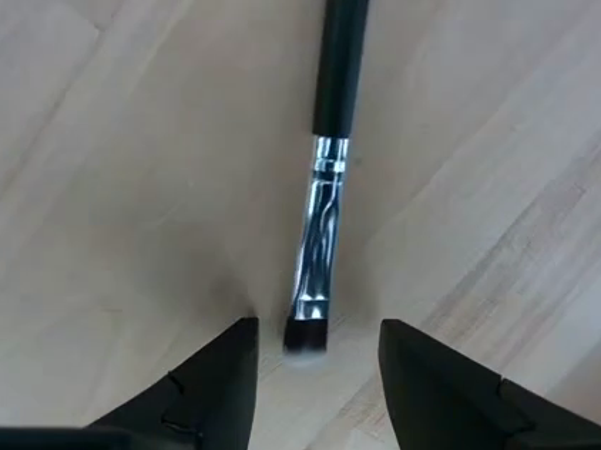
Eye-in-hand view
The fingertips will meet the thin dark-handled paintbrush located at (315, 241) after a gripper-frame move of 1 millimeter to the left, 24 millimeters up and 0 millimeters back.
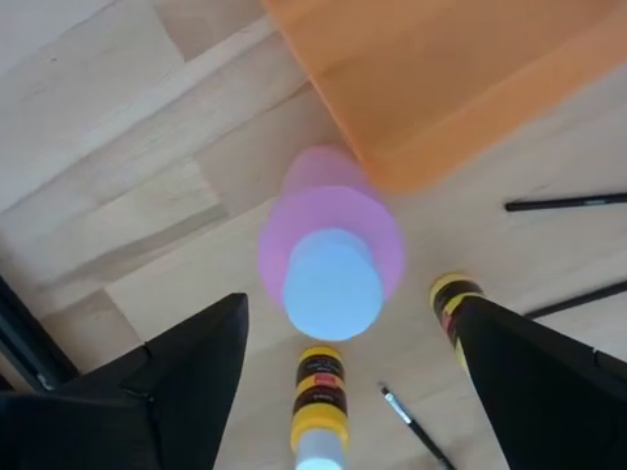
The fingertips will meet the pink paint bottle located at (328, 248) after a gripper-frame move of 6 millimeters to the left, 15 millimeters up and 8 millimeters forward.
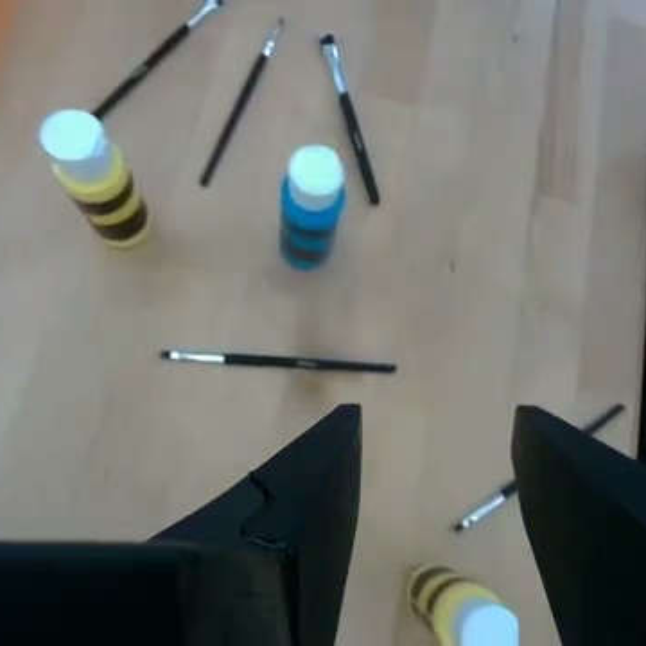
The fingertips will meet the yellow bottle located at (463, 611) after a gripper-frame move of 25 millimeters to the right, 149 millimeters down and 101 millimeters forward.
